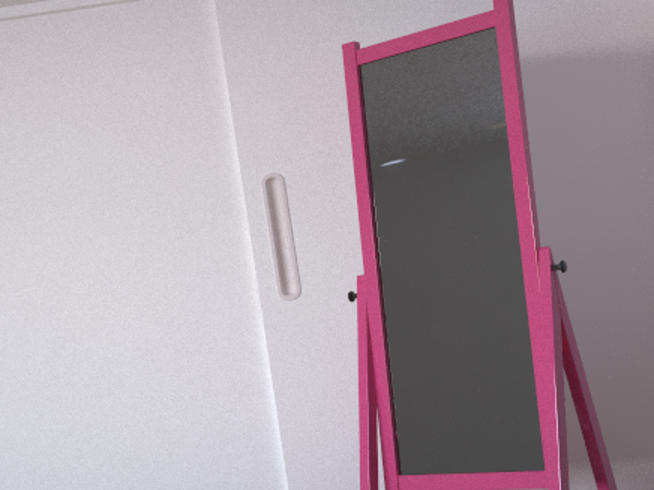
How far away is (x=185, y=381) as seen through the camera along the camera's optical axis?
3.60 m

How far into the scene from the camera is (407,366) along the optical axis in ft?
10.8

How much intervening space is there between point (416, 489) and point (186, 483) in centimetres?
69

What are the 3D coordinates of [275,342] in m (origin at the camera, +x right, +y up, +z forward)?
(-0.14, -0.26, 3.60)

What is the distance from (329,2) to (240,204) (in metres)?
0.61

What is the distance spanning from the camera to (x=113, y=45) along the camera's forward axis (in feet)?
11.9

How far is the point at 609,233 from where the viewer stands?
12.0 ft

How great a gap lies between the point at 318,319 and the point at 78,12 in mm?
1071

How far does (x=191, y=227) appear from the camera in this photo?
142 inches

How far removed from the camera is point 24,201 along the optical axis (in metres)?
3.59

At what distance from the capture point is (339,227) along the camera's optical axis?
362 cm

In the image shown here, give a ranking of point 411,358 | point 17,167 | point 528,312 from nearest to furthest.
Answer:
point 528,312 → point 411,358 → point 17,167

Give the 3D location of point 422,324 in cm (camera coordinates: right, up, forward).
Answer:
(23, -19, 326)

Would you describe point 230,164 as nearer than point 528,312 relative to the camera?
No

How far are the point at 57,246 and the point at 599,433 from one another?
4.95ft

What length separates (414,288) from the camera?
327 cm

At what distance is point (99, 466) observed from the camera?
3.58 metres

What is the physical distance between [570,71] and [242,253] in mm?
1029

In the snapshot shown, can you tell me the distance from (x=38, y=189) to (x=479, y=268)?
124 centimetres

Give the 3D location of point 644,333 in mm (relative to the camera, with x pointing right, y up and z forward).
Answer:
(858, -240, 3661)

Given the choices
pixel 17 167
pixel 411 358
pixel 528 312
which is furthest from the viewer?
pixel 17 167

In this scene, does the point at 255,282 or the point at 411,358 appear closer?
the point at 411,358
